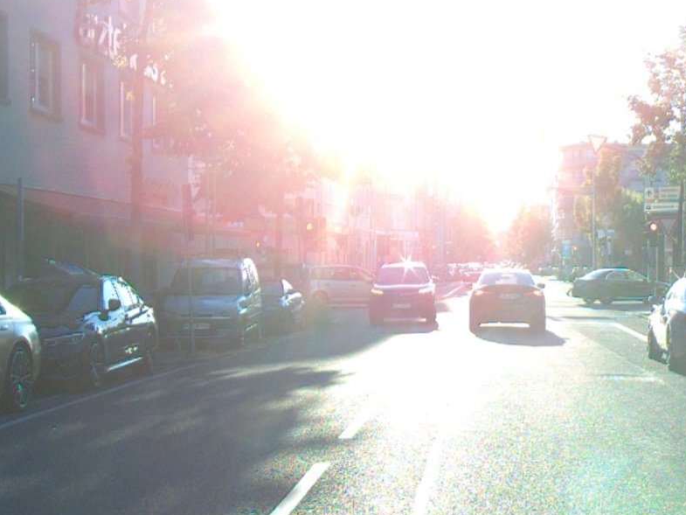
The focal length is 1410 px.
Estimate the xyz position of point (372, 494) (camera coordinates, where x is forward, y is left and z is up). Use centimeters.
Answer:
(911, -19, -145)

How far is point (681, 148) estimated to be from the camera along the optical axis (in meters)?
43.7

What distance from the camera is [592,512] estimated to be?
8.41 meters

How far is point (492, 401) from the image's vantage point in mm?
15084

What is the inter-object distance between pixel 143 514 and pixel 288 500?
3.02 feet

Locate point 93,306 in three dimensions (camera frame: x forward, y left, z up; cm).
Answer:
(1980, 337, -63)

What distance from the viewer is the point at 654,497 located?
905 cm

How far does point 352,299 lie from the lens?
55366mm

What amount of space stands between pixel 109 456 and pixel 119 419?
8.59 feet

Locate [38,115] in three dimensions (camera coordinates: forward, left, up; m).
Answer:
(30.67, 6.34, 2.84)

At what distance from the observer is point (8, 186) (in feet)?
92.7

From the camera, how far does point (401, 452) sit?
437 inches

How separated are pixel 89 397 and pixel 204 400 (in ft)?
6.33

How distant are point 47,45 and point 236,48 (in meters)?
7.82

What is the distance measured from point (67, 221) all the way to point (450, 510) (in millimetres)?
25474

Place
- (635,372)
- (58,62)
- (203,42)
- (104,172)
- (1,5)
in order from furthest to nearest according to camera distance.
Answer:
1. (104,172)
2. (58,62)
3. (1,5)
4. (203,42)
5. (635,372)

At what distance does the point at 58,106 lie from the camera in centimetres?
3232

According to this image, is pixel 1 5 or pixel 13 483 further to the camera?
pixel 1 5

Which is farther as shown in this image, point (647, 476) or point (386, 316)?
point (386, 316)

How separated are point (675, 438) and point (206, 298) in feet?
56.0

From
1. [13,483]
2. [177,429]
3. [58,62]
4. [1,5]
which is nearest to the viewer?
[13,483]

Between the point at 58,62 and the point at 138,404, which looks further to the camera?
the point at 58,62

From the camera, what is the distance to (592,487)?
944cm
